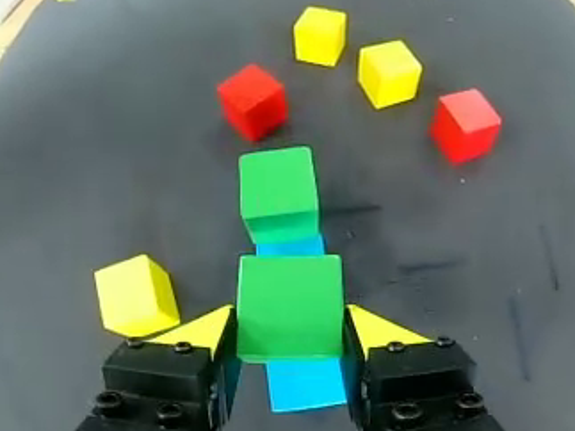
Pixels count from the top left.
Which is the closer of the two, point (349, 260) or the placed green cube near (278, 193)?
The placed green cube near (278, 193) is the nearer one.

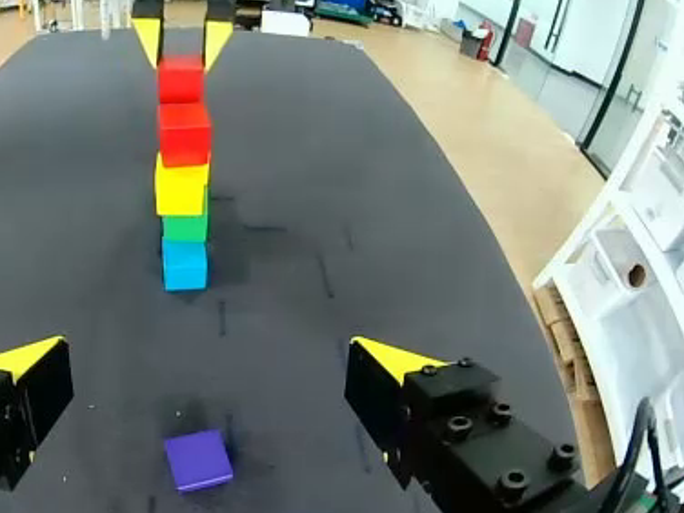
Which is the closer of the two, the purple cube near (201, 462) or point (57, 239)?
The purple cube near (201, 462) is the nearer one.

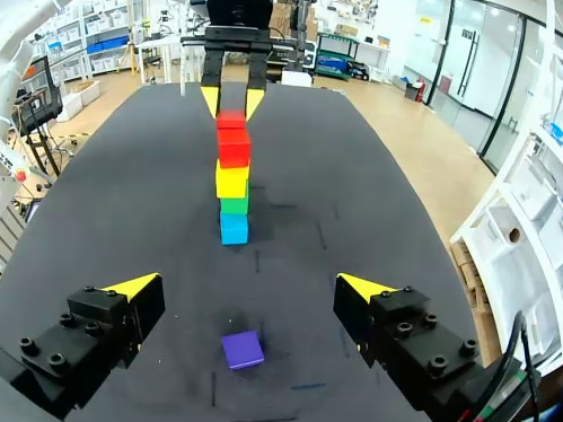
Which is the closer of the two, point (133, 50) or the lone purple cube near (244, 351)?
The lone purple cube near (244, 351) is the nearer one.

